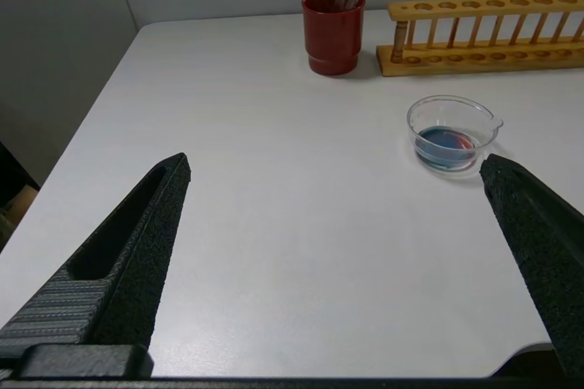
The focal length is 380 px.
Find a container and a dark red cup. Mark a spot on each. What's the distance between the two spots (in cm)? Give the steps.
Container: pixel (452, 124), depth ≈ 42.6 cm
Dark red cup: pixel (333, 28), depth ≈ 46.7 cm
Difference in the image plane ≈ 18.2 cm
Depth difference = 46.7 − 42.6 = 4.1 cm
Total distance = √(difference in the image plane² + depth difference²) = √(18.2² + 4.1²) = 18.7 cm
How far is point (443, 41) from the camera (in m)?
0.554
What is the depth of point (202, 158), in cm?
41.6
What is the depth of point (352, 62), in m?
0.509
